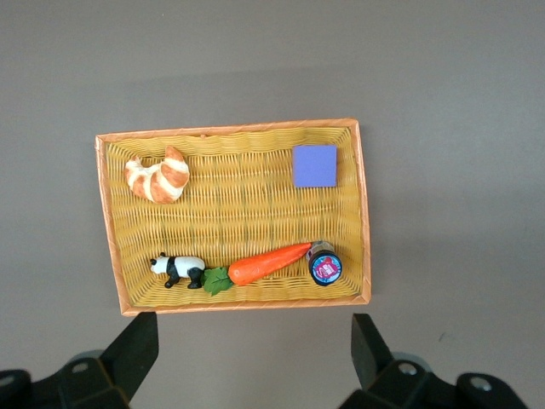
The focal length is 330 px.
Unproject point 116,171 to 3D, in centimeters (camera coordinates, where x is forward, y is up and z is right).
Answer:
(51.4, 5.7, -24.9)

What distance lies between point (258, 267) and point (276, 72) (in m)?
0.318

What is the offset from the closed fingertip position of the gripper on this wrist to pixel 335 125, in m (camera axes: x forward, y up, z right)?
(0.323, 0.184, 0.099)

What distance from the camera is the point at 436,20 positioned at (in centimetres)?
52.3

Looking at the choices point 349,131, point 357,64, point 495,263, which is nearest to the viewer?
point 349,131

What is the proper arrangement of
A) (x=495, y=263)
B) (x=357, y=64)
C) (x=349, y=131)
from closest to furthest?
1. (x=349, y=131)
2. (x=357, y=64)
3. (x=495, y=263)

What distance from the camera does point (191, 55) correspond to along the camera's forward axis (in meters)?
0.533

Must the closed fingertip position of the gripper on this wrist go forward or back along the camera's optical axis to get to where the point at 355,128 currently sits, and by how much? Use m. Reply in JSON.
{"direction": "forward", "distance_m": 0.316}

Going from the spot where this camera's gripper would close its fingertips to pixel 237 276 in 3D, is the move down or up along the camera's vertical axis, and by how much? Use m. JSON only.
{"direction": "down", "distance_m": 0.048}

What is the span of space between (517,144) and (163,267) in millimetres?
621

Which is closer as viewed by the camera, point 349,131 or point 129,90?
point 349,131

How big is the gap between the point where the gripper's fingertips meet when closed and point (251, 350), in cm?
46.7

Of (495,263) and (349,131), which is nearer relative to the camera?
(349,131)

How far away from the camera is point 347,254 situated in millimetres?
536

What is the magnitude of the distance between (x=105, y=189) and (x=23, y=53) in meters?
0.274

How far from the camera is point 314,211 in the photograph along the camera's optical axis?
551 millimetres

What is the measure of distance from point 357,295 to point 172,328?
12.95 inches

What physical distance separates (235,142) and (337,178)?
174mm

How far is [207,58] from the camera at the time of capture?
533mm

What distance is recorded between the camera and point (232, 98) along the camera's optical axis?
1.772 ft

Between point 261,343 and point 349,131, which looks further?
point 261,343

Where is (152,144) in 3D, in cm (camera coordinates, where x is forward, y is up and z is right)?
(51.2, 9.9, -19.1)

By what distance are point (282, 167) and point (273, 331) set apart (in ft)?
0.945

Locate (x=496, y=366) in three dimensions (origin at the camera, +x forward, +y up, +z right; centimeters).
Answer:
(58.8, -28.5, 39.8)

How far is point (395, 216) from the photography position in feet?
1.835

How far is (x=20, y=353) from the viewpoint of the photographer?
0.592 metres

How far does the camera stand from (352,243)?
0.521m
